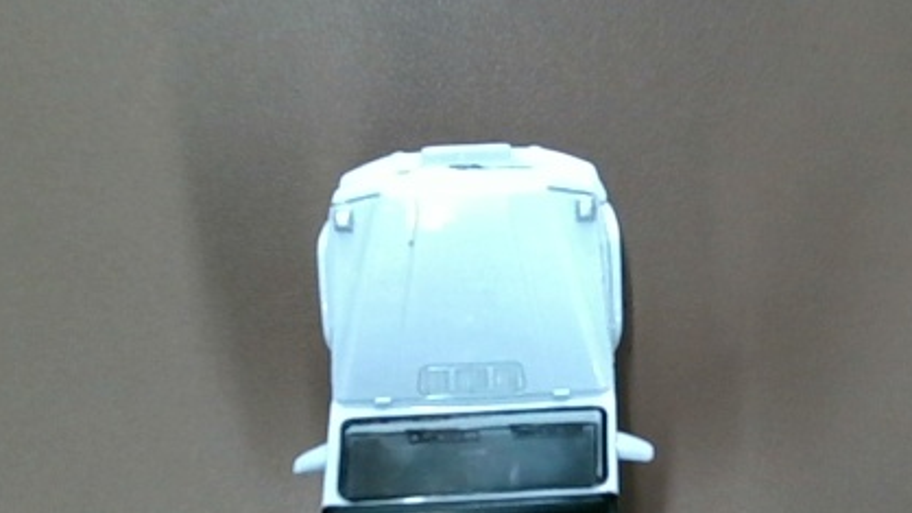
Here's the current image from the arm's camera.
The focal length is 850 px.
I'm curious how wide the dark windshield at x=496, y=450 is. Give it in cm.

1 centimeter.

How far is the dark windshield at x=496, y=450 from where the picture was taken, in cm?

13 centimeters.

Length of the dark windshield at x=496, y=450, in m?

0.04 meters.

